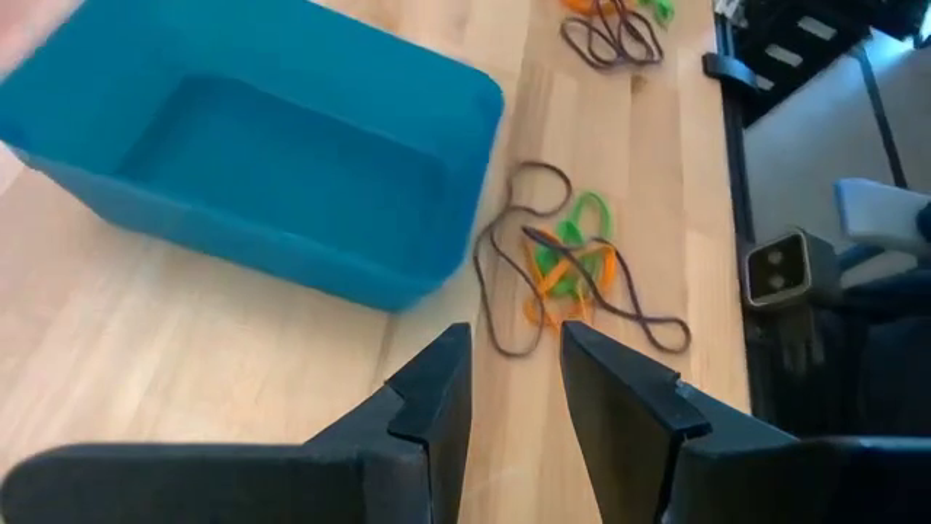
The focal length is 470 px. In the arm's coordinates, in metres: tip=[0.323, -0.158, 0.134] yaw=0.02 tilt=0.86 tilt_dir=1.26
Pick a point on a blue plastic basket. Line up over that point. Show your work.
Blue plastic basket: pixel (259, 131)
Where the gripper would land: (392, 425)
Error right in the image ≈ -0.087 m
Error up in the image ≈ 0.156 m
Image right, in the arm's axes = (cos(yaw), sin(yaw)) = (cos(0.02), sin(0.02)) = (1.000, 0.020)
Image up, in the arm's axes = (-sin(yaw), cos(yaw)) = (-0.020, 1.000)
Move = error right * image right + error up * image up = -0.087 * (1.000, 0.020) + 0.156 * (-0.020, 1.000) = (-0.090, 0.154) m
Target = tip + move = (0.323, -0.158) + (-0.090, 0.154) = (0.233, -0.004) m
Distance to move = sqrt((-0.090)^2 + 0.154^2) = 0.178 m
Lined up already (within 0.02 m)? 0.178 >= 0.02, so no
